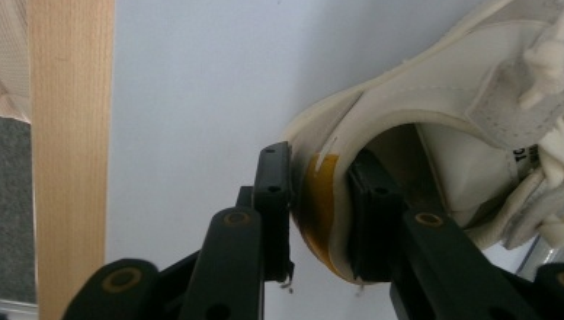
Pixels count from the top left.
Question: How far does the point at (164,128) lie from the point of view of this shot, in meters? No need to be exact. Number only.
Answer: 0.14

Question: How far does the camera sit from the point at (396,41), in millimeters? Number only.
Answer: 130

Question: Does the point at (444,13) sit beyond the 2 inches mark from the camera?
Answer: yes

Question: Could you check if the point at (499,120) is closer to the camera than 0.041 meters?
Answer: no

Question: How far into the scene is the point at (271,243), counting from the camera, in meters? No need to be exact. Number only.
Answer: 0.08

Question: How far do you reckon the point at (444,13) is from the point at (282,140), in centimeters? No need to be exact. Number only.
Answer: 8

